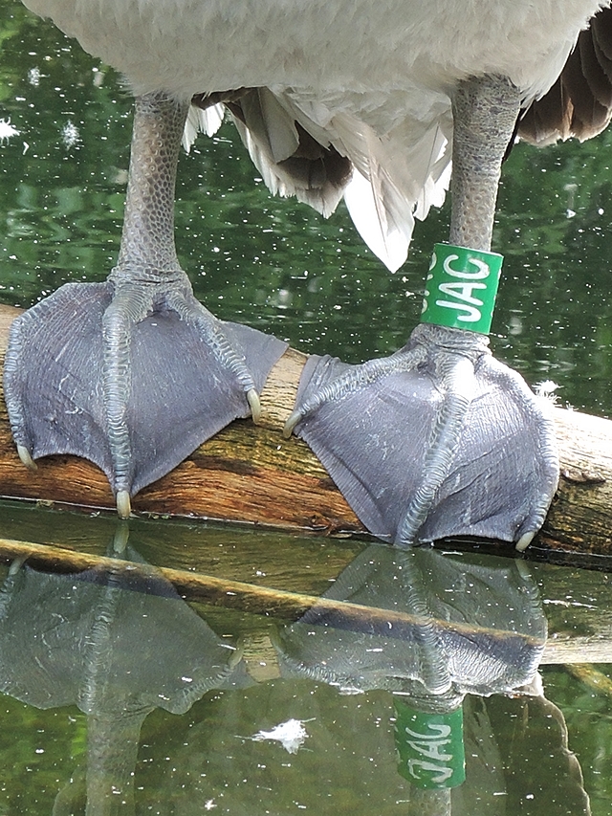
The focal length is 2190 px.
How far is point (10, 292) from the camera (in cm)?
116.1
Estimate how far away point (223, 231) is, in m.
1.310
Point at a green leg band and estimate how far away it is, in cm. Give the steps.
Pixel: (461, 288)
Edge pixels: (453, 328), (469, 250)
Span in pixels = sqrt((469 - 453)^2 + (328 - 250)^2) = 80 px
Actual span ≈ 3.6 cm
Distance from the camera = focal length * actual span / span in pixels = 2190 * 3.6 / 80 = 98.5 cm
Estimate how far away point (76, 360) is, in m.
0.941
